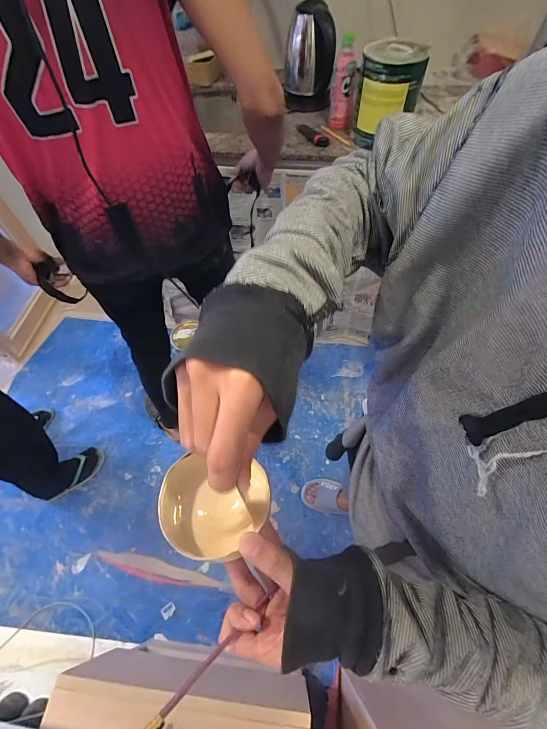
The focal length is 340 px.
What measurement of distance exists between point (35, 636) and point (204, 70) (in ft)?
6.690

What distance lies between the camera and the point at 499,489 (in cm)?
27.1

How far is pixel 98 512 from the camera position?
138.4 cm

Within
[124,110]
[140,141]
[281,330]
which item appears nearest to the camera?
[281,330]

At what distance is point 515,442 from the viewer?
253 millimetres

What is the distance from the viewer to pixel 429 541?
35.5 cm

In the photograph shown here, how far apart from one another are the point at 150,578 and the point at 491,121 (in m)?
1.576

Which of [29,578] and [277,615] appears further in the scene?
[29,578]

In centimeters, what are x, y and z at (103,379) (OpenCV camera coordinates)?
(-84.9, 7.7, 170.7)

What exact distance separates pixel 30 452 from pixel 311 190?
1.335m

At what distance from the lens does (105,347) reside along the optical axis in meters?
1.836

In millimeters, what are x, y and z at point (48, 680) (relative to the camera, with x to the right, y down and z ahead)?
(-738, 1035, 1119)

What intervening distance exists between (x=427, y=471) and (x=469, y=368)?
0.125 m

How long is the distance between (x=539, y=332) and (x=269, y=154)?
64.5cm

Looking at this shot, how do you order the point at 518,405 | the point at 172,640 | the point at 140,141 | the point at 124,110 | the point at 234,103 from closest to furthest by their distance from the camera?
the point at 518,405 → the point at 124,110 → the point at 140,141 → the point at 172,640 → the point at 234,103

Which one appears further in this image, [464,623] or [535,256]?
[464,623]

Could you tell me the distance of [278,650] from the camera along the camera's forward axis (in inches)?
9.43

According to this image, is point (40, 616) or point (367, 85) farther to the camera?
point (40, 616)

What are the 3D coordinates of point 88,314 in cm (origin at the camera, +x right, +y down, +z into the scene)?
(-102.3, -27.5, 188.4)

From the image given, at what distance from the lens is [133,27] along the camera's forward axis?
447 mm

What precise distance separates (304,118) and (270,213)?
0.313 m

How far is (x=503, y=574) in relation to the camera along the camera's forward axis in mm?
277

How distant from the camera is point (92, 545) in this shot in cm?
132.8
